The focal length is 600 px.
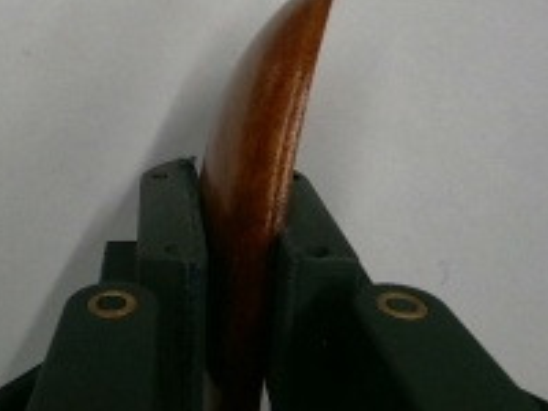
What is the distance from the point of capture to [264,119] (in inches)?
3.27

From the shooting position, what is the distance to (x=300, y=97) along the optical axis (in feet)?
0.279

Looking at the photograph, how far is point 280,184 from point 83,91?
58mm

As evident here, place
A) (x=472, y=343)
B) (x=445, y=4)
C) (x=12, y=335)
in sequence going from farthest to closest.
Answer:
(x=445, y=4) → (x=12, y=335) → (x=472, y=343)

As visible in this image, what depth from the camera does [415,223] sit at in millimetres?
125

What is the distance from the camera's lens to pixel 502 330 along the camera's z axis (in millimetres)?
122

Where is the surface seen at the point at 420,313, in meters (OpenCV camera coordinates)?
(0.016, 0.012, 0.073)

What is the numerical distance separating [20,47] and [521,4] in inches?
4.53

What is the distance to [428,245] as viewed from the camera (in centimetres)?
12.4

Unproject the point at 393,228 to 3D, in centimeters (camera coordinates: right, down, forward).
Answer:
(2.3, 0.4, 12.3)

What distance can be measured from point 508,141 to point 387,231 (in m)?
0.035

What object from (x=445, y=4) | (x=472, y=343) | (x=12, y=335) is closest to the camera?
(x=472, y=343)

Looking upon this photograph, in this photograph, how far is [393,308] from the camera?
0.242 feet

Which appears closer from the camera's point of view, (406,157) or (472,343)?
(472,343)

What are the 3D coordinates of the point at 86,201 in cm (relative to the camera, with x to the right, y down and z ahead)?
(-3.6, -0.1, 11.2)

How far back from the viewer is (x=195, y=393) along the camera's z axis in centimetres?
7.7

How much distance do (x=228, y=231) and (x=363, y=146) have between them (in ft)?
0.177

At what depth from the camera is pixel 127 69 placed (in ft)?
0.400

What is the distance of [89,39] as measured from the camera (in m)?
0.122

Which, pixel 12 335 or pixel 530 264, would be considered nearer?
pixel 12 335

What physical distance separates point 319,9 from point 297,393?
55 mm

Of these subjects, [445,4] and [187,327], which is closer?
[187,327]
